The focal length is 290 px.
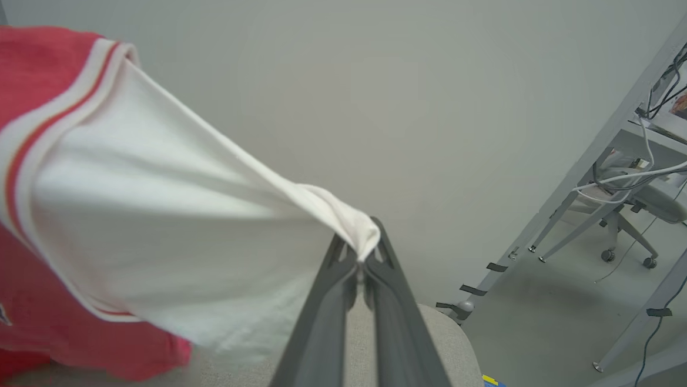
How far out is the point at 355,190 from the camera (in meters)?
0.633

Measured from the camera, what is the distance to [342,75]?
0.511 meters

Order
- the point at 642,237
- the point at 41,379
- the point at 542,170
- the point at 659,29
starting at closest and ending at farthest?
the point at 41,379
the point at 659,29
the point at 542,170
the point at 642,237

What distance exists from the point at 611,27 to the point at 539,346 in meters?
1.207

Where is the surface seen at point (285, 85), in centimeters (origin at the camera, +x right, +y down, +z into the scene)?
(-10.7, -20.1, 54.1)

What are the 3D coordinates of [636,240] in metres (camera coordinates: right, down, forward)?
(2.237, 0.355, 2.053)

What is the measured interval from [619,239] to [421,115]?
258.5 centimetres

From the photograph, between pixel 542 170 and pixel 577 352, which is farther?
pixel 577 352

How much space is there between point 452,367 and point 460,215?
30.0 centimetres

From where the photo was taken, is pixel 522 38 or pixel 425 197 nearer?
pixel 522 38

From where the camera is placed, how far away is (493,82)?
0.469 m

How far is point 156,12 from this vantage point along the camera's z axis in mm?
513

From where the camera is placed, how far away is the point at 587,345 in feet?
3.877

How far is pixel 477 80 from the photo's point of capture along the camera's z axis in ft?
1.551

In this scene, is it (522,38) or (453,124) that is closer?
(522,38)

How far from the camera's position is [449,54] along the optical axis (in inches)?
18.17

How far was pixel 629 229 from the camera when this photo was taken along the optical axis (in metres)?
2.044

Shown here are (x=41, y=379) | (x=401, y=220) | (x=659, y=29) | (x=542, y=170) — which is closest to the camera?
(x=41, y=379)

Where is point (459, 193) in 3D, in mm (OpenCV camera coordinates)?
(241, 1, 592)

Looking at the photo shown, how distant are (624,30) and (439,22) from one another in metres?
0.266

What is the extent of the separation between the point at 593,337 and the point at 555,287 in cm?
28.5

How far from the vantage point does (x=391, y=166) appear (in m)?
0.587

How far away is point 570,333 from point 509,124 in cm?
126.6
